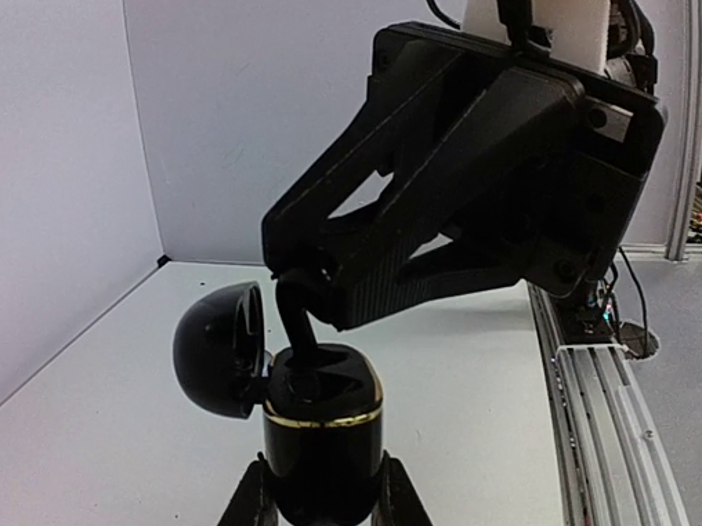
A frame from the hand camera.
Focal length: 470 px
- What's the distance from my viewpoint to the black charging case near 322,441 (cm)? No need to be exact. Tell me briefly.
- Measured from the camera, the black charging case near 322,441 is 8cm away.
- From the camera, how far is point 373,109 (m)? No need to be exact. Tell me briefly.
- The camera sees point 373,109 at a depth of 0.12m.
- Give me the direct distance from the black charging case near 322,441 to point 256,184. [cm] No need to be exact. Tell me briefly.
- Between the black charging case near 322,441 and point 256,184, the distance is 83cm.
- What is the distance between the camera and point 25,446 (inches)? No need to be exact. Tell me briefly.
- From where the picture was taken, point 25,446 is about 18in away.
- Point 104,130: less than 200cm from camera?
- yes
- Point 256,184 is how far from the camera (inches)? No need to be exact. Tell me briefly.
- The distance between the lens and point 256,184 is 34in.
